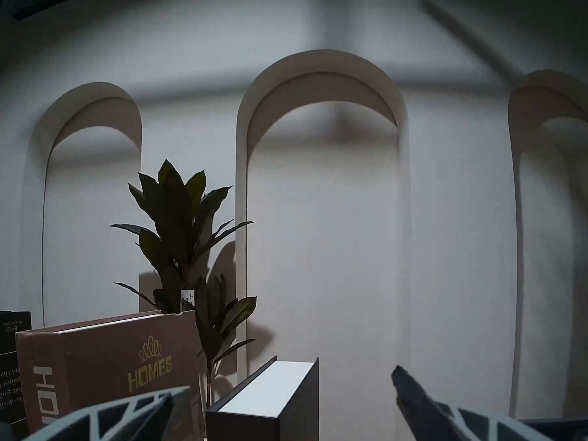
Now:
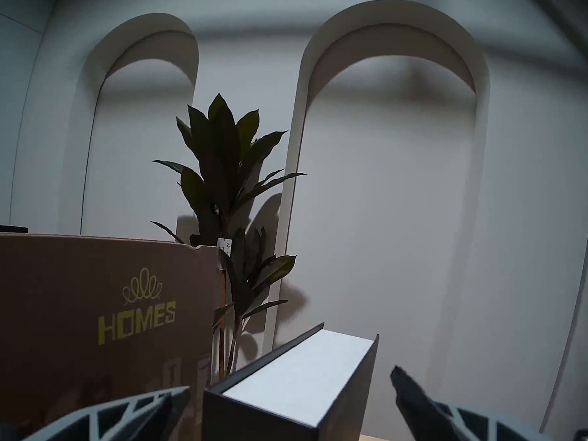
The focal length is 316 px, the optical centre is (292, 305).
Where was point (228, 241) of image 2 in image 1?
[191, 292]
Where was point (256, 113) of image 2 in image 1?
[202, 173]
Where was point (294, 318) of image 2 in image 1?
[263, 354]
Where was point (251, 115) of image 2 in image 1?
[198, 175]
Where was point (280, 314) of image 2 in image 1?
[249, 353]
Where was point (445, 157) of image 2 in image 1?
[377, 189]
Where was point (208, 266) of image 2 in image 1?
[189, 325]
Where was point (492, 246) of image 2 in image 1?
[431, 261]
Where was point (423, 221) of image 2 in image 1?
[367, 248]
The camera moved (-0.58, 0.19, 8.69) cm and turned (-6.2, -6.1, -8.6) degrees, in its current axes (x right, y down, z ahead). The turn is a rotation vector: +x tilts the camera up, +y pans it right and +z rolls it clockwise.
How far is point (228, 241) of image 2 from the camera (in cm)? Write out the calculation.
In image 1: (191, 292)
Lens distortion: small
Corrected for the turn = (191, 292) rotated by (6.2, 6.1, 8.6) degrees = (231, 246)
Disparity in y = 246 - 241 = 5 px, too small to triangulate
Depth by eye: about 126.4 cm
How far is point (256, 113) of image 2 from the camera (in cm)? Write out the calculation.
In image 1: (202, 173)
Lens distortion: too large to triangulate
Depth by eye: about 100.9 cm
